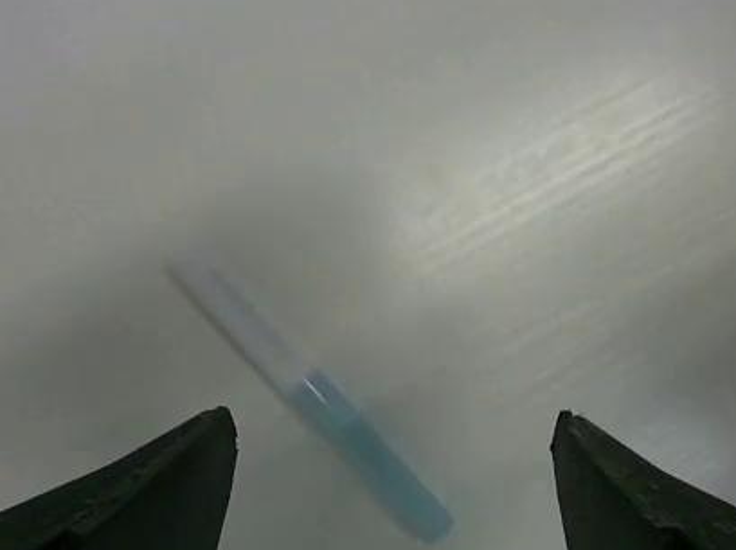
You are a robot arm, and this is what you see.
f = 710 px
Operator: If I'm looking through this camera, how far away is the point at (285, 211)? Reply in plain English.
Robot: In this image, the depth of the point at (285, 211) is roughly 8.9 in.
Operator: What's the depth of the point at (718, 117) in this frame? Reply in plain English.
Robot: The z-distance from the camera to the point at (718, 117) is 9.0 in.
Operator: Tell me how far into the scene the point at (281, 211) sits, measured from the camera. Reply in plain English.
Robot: The picture puts the point at (281, 211) at a depth of 8.9 in.
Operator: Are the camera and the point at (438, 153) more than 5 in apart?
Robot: Yes
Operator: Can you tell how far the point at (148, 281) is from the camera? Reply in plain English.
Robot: The camera is separated from the point at (148, 281) by 9.0 in.
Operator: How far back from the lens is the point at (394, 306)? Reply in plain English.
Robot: The depth of the point at (394, 306) is 9.0 in.
